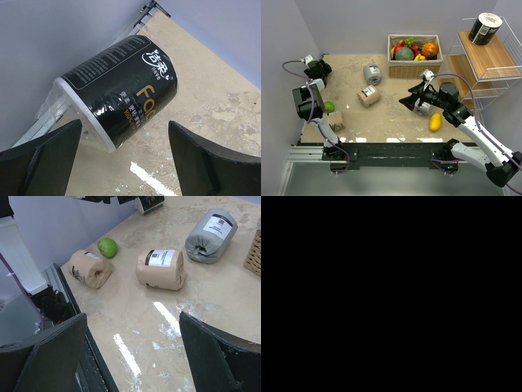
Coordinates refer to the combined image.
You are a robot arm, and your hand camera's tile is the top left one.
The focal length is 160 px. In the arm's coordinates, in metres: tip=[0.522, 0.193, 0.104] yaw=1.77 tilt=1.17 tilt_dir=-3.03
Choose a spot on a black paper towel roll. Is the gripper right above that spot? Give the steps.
Black paper towel roll: pixel (122, 90)
Where the gripper would land: (124, 125)
Error right in the picture ≈ -0.005 m
Error up in the picture ≈ 0.031 m
Picture right, in the arm's axes = (cos(yaw), sin(yaw)) = (cos(1.77), sin(1.77)) = (-0.198, 0.980)
Picture up, in the arm's axes = (-sin(yaw), cos(yaw)) = (-0.980, -0.198)
Move = error right × picture right + error up × picture up = -0.005 × (-0.198, 0.980) + 0.031 × (-0.980, -0.198) = (-0.029, -0.011) m
Target = tip + move = (0.522, 0.193) + (-0.029, -0.011) = (0.493, 0.182) m
Distance to move = √((-0.029)² + (-0.011)²) = 0.031 m
Lined up (within 0.02 m)? 0.031 ≥ 0.02, so no
